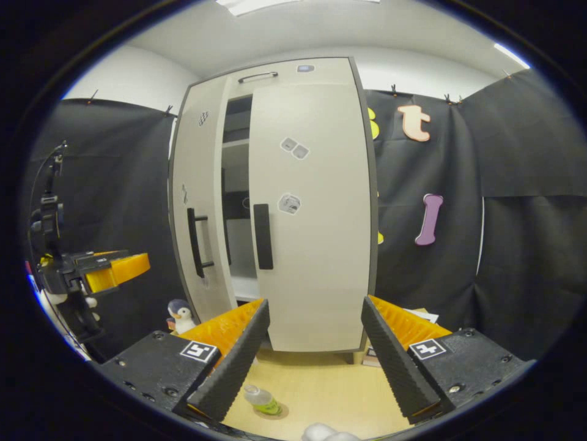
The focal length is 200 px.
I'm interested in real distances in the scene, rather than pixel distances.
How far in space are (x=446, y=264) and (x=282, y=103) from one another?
3.563 ft

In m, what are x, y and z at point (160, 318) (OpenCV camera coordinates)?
(-0.916, 0.723, 0.923)

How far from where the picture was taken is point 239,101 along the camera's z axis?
433 mm

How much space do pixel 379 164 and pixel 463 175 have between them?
1.586 feet

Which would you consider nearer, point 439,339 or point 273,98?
point 439,339

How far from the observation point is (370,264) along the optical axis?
0.386 m

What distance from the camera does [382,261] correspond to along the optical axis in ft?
2.886

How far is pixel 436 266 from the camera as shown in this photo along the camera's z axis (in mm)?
799

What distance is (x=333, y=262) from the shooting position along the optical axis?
0.389 meters

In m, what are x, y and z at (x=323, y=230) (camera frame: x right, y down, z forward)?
(0.060, 0.023, 0.384)

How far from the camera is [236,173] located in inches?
27.34

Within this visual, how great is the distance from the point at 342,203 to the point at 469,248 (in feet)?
3.021

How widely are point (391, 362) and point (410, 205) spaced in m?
0.933

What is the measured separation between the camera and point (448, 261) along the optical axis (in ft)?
2.535

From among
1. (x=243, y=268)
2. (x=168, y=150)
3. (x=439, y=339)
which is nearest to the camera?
(x=439, y=339)

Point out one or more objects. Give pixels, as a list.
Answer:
- bottle (261, 399)

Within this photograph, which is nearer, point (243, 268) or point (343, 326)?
point (343, 326)

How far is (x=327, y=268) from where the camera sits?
1.284 ft
